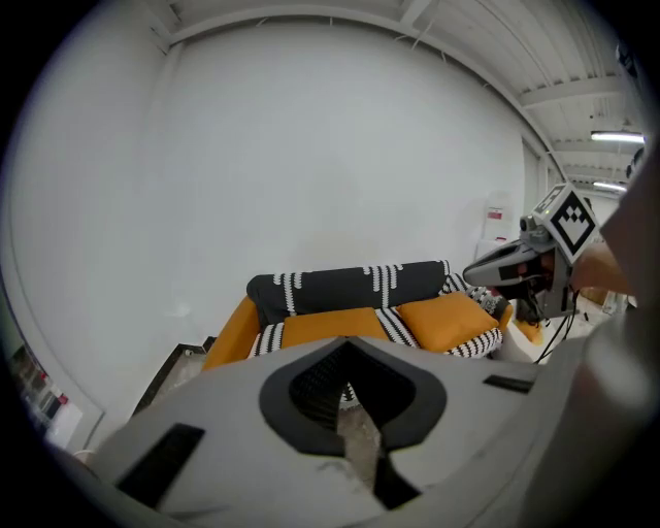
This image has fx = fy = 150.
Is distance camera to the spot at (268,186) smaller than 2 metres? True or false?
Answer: True.
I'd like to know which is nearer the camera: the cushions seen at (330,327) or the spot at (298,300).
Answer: The cushions seen at (330,327).
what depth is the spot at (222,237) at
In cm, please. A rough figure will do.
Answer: 81 centimetres.
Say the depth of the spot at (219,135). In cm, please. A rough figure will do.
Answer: 63 centimetres.
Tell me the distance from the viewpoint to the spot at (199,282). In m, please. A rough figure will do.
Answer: 0.85 metres.
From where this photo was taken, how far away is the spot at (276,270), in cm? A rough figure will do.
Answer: 94 centimetres.
